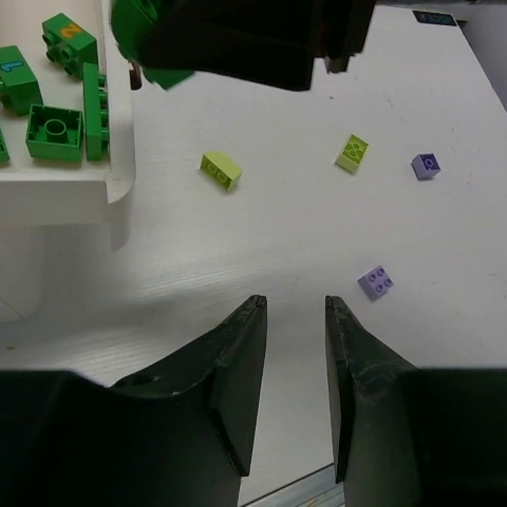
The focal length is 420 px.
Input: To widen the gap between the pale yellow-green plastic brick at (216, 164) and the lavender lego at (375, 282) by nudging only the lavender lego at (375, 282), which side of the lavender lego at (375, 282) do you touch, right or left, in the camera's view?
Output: left
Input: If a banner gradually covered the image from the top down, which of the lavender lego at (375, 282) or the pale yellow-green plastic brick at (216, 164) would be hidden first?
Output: the pale yellow-green plastic brick
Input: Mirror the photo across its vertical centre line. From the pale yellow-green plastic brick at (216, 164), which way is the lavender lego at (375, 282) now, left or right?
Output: left
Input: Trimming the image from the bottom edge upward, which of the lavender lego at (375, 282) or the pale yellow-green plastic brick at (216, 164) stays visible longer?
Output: the pale yellow-green plastic brick
